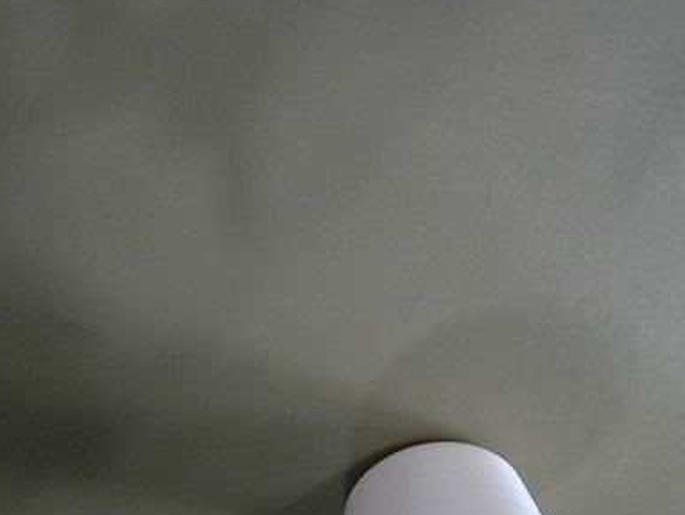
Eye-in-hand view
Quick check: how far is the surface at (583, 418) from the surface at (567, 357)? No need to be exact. I get 26 millimeters.
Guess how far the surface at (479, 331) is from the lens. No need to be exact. Depth: 230 millimeters.
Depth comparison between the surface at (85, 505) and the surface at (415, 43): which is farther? My answer is the surface at (85, 505).
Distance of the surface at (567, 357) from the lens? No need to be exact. Estimated at 239 millimeters.
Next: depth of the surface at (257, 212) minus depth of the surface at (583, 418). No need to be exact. Approximately -50 millimeters.
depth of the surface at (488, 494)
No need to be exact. It's 227 millimeters away.
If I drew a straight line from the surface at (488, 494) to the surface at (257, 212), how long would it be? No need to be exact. Around 101 millimeters, point to point.
